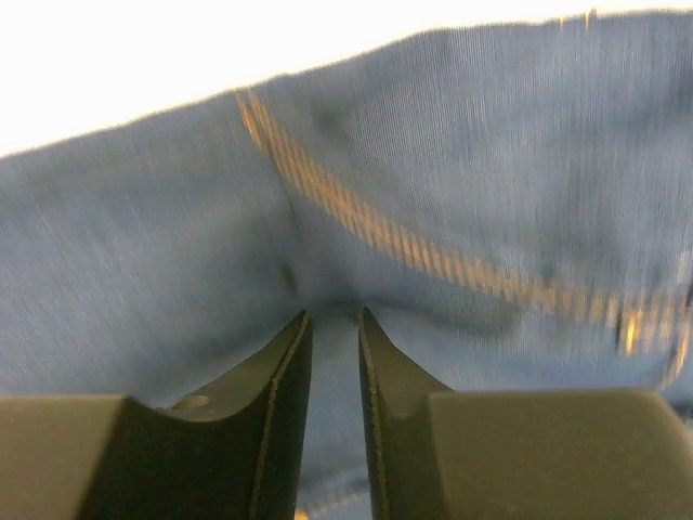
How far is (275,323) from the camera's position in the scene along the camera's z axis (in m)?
0.15

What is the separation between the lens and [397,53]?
0.398 ft

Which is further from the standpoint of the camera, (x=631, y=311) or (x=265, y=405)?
(x=631, y=311)

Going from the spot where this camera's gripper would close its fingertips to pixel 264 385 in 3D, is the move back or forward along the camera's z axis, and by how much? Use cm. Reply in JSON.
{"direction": "back", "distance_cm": 6.6}

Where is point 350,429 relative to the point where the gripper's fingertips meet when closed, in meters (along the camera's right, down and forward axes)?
(0.006, 0.047, 0.022)

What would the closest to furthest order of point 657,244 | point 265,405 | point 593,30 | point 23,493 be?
1. point 23,493
2. point 265,405
3. point 593,30
4. point 657,244

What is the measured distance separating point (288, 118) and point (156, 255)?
0.205ft

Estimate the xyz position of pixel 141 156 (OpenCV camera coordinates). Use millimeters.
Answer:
(-65, -34, 132)

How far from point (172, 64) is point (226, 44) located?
18 mm

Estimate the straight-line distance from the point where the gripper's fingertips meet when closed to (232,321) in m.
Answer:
0.04

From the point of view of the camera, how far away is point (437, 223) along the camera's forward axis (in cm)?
13.7

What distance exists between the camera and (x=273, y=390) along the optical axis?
0.09 meters

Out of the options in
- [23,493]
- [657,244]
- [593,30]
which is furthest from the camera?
[657,244]

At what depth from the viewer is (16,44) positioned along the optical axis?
0.12 meters

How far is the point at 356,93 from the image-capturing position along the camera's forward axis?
0.12m

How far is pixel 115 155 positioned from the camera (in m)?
0.13

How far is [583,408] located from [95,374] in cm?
16.9

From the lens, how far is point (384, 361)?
0.316 feet

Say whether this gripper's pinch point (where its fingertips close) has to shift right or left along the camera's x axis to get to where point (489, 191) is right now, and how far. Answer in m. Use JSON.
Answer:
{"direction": "right", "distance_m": 0.049}

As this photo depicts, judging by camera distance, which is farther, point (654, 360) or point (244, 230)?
point (654, 360)

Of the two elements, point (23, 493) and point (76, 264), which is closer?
point (23, 493)

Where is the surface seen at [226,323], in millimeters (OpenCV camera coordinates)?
(-43, 21, 152)

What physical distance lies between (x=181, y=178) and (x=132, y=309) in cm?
5.0

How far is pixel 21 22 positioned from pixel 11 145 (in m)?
0.04

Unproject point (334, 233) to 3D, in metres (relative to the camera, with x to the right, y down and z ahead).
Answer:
(-0.005, -0.010, 0.140)

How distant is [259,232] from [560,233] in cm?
9.9

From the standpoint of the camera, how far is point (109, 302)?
147 millimetres
